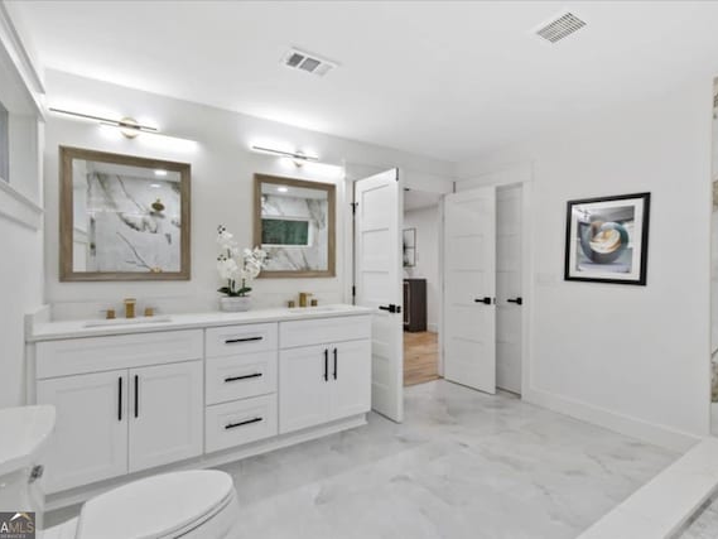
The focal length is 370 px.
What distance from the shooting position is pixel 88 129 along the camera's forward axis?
253 centimetres

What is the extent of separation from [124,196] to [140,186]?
0.43 feet

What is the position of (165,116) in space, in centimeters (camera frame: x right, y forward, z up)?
(-144, 279, 114)

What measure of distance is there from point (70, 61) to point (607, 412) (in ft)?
15.3

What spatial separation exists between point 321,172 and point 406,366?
2.85m

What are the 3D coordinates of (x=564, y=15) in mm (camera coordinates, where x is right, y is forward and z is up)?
(1053, 1912, 1297)

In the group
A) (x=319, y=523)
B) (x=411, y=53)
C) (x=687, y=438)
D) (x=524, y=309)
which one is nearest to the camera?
(x=319, y=523)

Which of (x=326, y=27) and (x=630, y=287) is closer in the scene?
(x=326, y=27)

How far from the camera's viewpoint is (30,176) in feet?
6.99

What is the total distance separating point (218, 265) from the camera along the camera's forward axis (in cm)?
289

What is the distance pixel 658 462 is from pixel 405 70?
3.13 m

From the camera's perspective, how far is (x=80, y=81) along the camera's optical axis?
2494 mm

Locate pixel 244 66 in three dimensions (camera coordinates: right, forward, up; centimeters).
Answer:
(-73, 239, 130)

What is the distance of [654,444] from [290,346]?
110 inches

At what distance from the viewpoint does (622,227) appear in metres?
3.00

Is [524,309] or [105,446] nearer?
[105,446]

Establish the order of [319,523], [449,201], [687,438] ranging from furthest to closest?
[449,201]
[687,438]
[319,523]

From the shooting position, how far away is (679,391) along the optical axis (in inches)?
107

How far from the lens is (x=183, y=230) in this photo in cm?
282

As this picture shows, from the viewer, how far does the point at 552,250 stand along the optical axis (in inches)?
139

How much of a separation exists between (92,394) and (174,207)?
1383 millimetres

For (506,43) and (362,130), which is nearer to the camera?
(506,43)

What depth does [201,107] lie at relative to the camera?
9.61 ft
